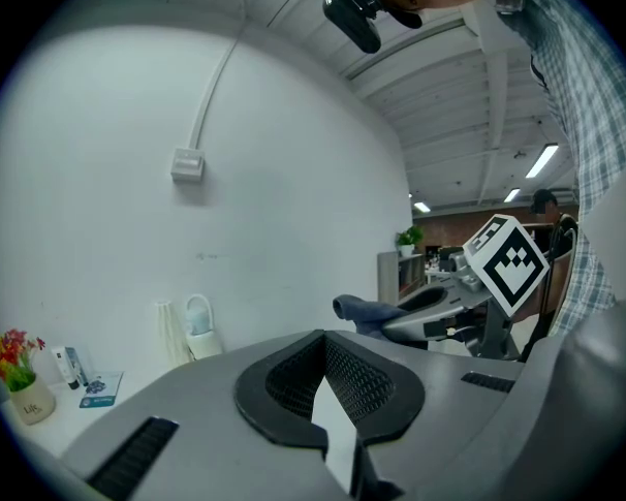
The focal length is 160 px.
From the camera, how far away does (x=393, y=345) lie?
0.080 m

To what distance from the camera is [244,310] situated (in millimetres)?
473

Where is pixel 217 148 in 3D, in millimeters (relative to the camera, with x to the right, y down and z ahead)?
(-316, -338, 422)

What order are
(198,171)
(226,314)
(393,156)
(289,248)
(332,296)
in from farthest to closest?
1. (393,156)
2. (332,296)
3. (289,248)
4. (226,314)
5. (198,171)

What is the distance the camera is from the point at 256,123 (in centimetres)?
50.5

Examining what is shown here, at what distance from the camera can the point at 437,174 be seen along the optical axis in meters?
2.423

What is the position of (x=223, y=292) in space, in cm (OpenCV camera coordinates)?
(-27.5, 12.8, 43.6)

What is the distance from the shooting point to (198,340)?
0.974 ft

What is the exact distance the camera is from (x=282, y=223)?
575 mm

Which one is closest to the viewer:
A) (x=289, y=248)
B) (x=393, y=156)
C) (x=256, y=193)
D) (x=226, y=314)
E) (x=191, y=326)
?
(x=191, y=326)

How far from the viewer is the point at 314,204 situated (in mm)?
676

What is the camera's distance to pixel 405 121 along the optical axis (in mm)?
1425

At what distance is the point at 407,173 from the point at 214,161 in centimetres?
323.6

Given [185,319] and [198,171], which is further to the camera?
[198,171]

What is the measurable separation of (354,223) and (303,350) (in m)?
0.846

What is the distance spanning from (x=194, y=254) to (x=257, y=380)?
1.520 feet

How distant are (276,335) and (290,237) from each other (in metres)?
0.377

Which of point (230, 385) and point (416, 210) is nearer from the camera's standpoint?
point (230, 385)

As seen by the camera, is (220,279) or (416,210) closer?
(220,279)

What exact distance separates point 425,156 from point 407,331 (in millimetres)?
3020

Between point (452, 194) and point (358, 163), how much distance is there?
4.173 meters

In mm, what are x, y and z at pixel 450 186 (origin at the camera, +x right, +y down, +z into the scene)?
(3223, -1548, 2795)

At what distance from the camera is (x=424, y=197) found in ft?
11.795
